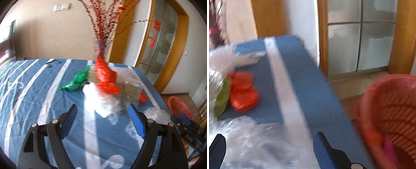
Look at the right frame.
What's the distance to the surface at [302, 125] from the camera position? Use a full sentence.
From the lens, the surface at [302, 125] is about 221 mm away.
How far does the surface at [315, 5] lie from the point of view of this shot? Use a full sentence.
The photo places the surface at [315, 5] at a depth of 859 mm.
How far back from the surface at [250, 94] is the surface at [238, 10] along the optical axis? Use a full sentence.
The extra depth of the surface at [238, 10] over the surface at [250, 94] is 490 mm.
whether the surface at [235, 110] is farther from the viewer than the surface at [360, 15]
nope
